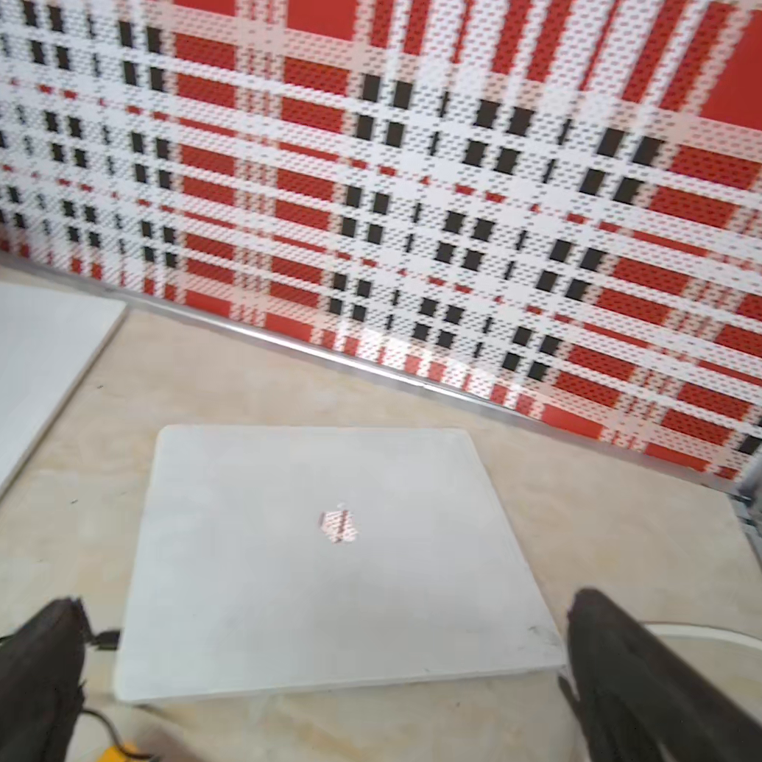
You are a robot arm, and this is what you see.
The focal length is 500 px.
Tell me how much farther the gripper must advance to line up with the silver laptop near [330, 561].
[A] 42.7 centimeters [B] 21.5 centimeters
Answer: B
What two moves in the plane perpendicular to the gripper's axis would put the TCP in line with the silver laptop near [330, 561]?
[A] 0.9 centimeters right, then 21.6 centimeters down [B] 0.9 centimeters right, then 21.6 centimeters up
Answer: A
